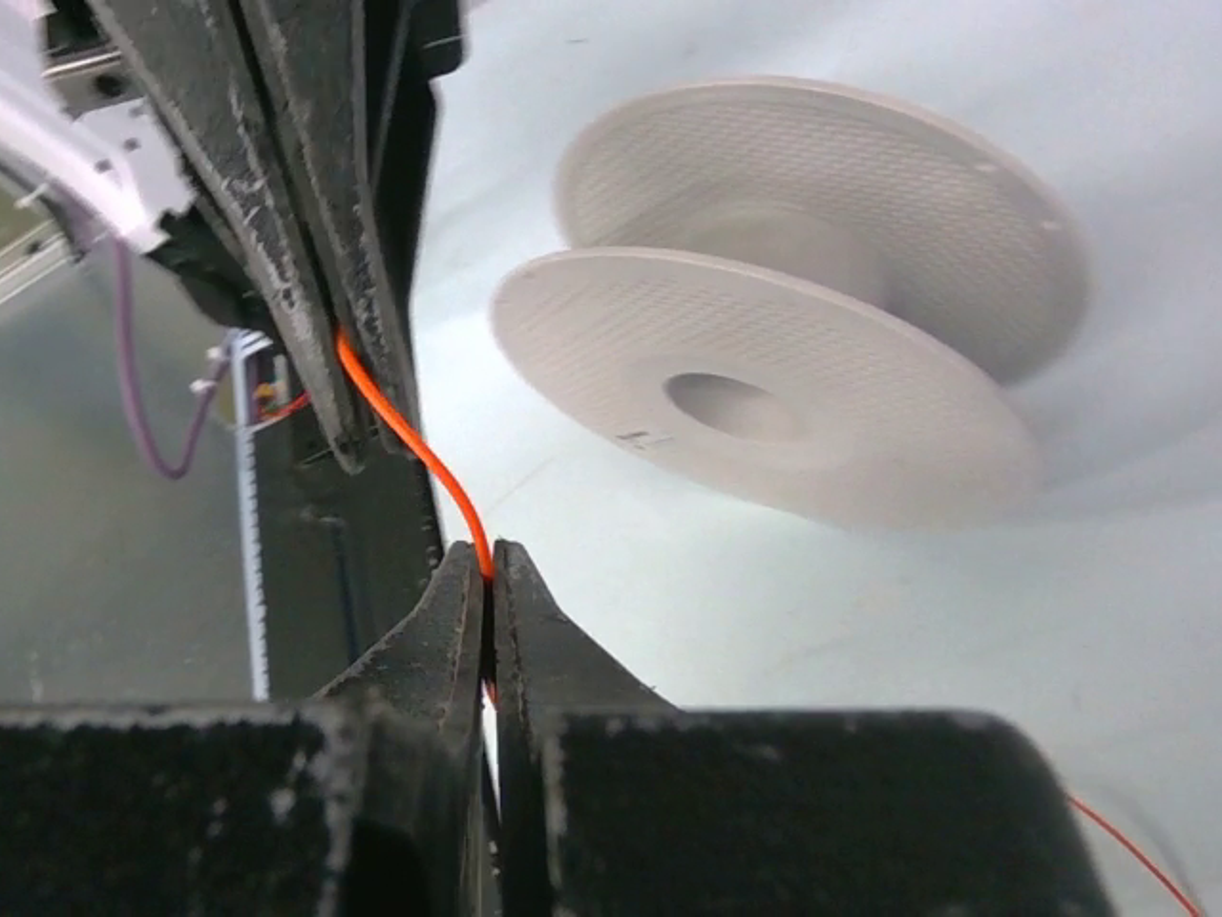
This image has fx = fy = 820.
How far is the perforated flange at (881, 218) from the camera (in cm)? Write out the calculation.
True size ≈ 16.8 cm
Edges: (590, 126), (1085, 283)
Size in the image = √((1085 - 590)² + (283 - 126)²) = 519 px
Distance = focal length · true size / size in the image = 820 · 16.8 / 519 = 26.5 cm
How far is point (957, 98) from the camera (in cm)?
43.2
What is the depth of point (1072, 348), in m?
0.36
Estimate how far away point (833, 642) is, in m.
0.35
